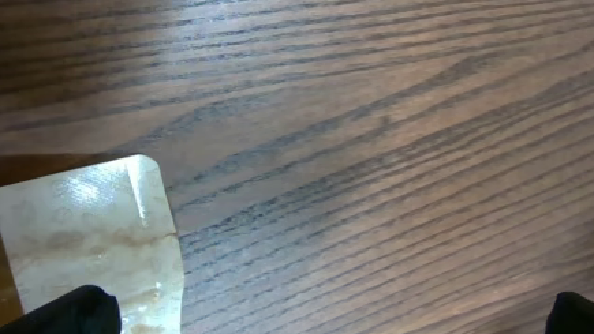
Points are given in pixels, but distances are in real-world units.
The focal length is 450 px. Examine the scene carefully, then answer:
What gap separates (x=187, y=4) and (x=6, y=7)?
1.79 inches

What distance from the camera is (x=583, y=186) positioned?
0.214m

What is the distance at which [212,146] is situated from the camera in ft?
0.484

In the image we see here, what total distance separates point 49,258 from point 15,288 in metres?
0.010

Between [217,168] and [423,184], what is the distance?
0.085m

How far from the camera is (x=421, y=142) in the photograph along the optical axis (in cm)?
17.3

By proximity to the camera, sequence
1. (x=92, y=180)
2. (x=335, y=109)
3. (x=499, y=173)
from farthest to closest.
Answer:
1. (x=499, y=173)
2. (x=335, y=109)
3. (x=92, y=180)

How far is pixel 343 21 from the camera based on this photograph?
0.146m

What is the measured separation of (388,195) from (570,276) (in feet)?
0.456

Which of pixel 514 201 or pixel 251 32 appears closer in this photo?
pixel 251 32

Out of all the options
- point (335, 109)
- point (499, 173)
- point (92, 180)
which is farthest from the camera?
point (499, 173)

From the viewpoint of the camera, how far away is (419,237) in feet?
0.626

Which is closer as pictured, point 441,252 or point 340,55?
point 340,55

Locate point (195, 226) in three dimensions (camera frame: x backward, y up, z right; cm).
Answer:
(-15.6, -2.1, -3.5)

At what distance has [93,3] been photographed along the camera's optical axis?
0.123m

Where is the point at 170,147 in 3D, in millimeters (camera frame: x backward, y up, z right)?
(-144, 6, -40)

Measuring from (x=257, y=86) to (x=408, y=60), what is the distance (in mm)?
57

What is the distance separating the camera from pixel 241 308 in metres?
0.174

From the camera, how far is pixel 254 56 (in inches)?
5.56

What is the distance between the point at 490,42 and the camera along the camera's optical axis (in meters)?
0.167

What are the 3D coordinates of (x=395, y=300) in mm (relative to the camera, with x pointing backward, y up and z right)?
(-200, -61, 45)

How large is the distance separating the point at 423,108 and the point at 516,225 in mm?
87

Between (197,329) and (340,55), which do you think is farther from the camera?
(197,329)
